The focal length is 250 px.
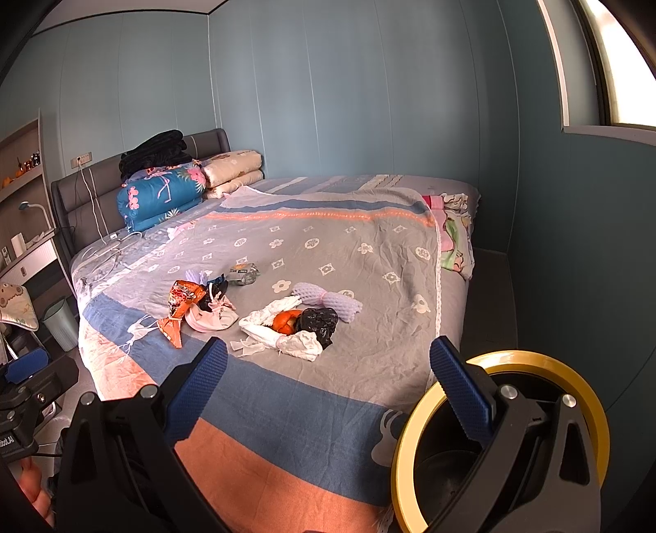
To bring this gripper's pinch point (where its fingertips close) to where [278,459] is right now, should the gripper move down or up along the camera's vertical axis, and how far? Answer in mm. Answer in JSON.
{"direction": "down", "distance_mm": 192}

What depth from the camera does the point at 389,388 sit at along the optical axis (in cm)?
30.8

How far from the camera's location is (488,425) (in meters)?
0.057

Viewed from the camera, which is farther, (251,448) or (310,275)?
(310,275)

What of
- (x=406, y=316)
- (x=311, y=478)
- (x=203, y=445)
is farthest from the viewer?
(x=406, y=316)

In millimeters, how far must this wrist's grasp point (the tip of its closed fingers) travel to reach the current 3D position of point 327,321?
263

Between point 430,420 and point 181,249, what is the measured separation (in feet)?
3.225

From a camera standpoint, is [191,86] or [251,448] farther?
[191,86]

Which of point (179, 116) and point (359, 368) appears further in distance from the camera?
point (179, 116)

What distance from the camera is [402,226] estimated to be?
0.692m

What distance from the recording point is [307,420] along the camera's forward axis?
0.280 meters

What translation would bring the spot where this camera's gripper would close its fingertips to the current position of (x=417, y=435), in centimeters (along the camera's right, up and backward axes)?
(8.2, -12.6, -6.1)

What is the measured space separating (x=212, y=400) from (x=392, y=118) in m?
1.756

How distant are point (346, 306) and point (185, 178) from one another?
1.570 meters

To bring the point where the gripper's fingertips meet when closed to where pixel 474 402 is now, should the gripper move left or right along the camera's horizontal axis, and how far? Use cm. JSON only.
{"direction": "right", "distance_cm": 5.0}

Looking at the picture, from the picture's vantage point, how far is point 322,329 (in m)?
0.387

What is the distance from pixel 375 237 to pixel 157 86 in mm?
2530

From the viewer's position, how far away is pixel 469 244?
689 millimetres

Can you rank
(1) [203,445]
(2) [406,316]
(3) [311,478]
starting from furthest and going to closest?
(2) [406,316] > (1) [203,445] > (3) [311,478]

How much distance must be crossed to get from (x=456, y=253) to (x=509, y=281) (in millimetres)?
934

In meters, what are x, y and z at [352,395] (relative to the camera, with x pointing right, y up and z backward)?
(0.031, -0.174, -0.306)

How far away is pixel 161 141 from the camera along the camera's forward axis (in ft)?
4.348

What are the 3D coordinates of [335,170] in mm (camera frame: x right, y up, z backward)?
(40, 744, -1880)

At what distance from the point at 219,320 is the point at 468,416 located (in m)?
0.480

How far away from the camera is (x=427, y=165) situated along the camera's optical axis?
1.499 metres

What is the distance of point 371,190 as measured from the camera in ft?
3.309

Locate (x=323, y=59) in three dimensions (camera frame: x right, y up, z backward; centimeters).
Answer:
(-4.8, 154.7, -141.8)
